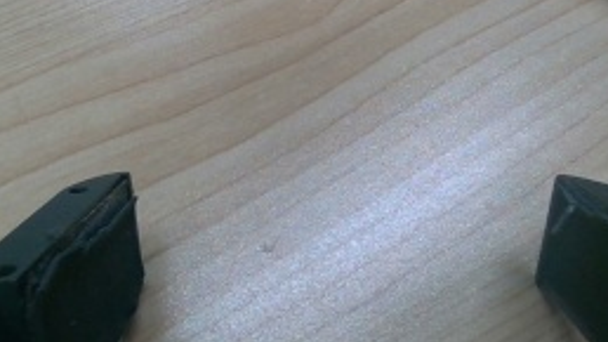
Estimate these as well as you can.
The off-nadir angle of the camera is 29°.
